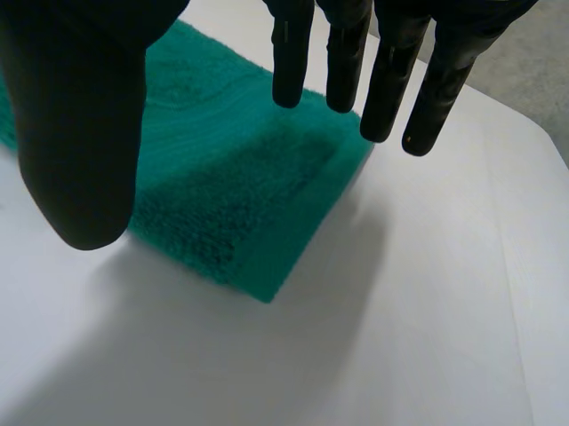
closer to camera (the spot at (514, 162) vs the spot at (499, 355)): the spot at (499, 355)
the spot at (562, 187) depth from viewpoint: 16.2 inches
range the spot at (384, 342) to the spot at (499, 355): 3.4 inches
